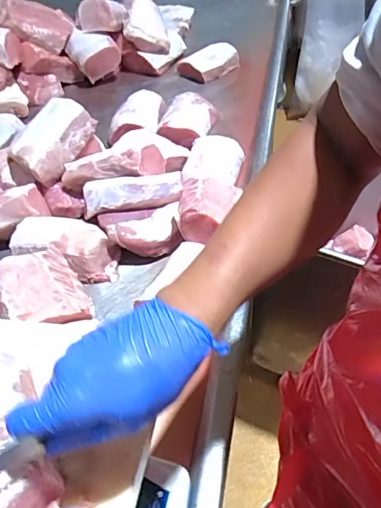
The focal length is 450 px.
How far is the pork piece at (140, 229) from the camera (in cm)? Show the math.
Edges: (97, 220), (178, 207)
True span: about 14.2 cm
Apparent span = sqrt((178 - 97)^2 + (220 - 207)^2) = 82 px
Distance = focal length * true span / apparent span = 450 * 14.2 / 82 = 77.9 cm
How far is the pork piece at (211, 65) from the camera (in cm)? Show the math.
Edges: (182, 77), (237, 49)
True span: about 17.4 cm
Apparent span = sqrt((237 - 182)^2 + (77 - 49)^2) = 62 px
Distance = focal length * true span / apparent span = 450 * 17.4 / 62 = 126.3 cm
